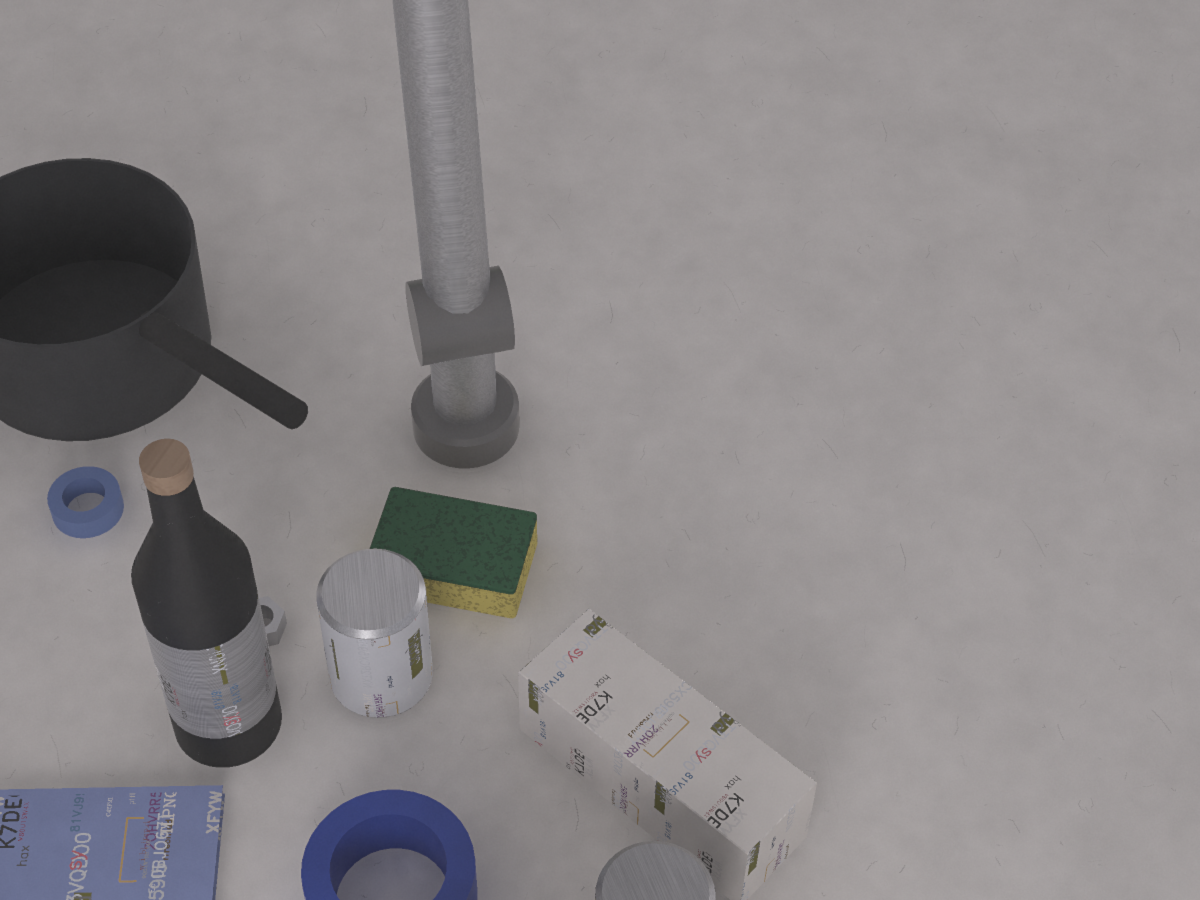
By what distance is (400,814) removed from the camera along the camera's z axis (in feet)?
4.518

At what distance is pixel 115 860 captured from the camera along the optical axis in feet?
4.569

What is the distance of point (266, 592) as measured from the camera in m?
1.543

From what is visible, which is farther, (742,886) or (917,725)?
(917,725)

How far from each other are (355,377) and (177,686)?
14.80 inches

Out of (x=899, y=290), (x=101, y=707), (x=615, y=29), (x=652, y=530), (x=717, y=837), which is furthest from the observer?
(x=615, y=29)

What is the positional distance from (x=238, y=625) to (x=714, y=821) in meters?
0.331

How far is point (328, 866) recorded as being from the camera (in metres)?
1.353

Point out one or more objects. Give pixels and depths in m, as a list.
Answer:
- sponge [461,548]: 1.523 m
- can [375,632]: 1.393 m

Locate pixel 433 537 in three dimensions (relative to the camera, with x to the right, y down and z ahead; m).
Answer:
(-0.122, 0.064, 1.529)

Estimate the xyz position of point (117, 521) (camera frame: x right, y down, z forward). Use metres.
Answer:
(-0.366, 0.054, 1.580)

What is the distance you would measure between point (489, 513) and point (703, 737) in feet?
0.861

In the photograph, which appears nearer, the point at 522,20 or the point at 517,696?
the point at 517,696

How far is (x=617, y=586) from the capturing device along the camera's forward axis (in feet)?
5.088

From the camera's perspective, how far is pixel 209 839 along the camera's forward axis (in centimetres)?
140.3

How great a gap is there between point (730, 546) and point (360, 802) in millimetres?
359

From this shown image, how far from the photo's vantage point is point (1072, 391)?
5.494ft

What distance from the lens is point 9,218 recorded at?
167.4 cm
